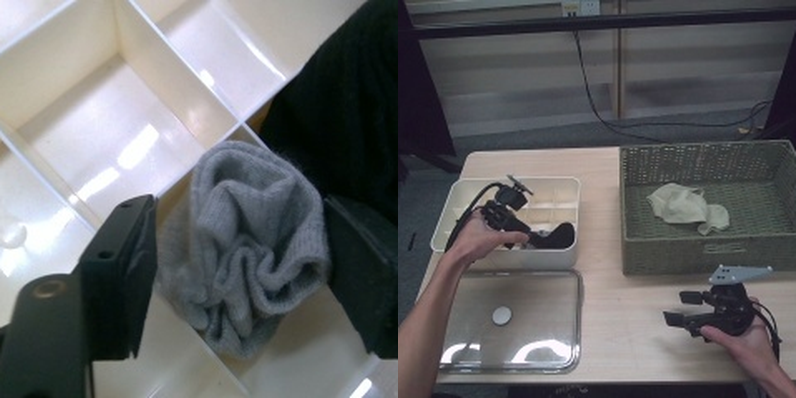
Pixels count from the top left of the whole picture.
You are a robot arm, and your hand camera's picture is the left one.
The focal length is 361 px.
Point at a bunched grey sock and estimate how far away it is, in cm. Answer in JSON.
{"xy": [244, 206], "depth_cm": 8.7}
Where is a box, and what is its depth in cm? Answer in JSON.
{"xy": [60, 108], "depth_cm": 15.3}
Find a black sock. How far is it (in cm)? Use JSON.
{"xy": [392, 125], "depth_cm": 9.4}
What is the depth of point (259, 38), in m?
0.171
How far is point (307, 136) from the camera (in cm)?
11.7
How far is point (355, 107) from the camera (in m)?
0.098
